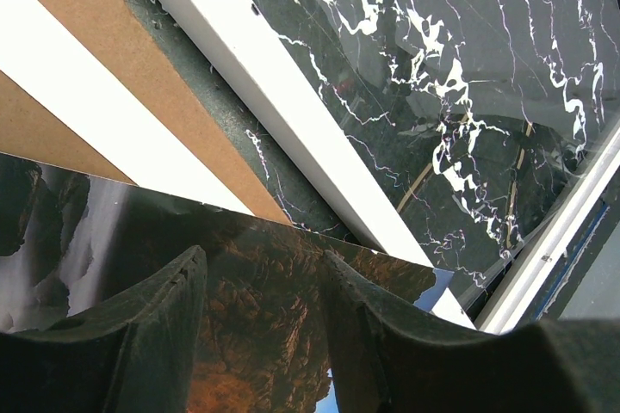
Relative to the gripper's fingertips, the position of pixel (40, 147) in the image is higher.
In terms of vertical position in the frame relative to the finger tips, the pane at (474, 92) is further up.
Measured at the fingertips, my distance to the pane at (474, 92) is 204 mm.
